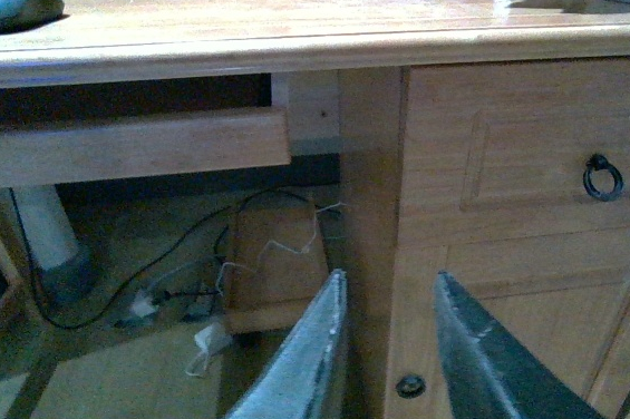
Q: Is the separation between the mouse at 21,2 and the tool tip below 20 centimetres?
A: no
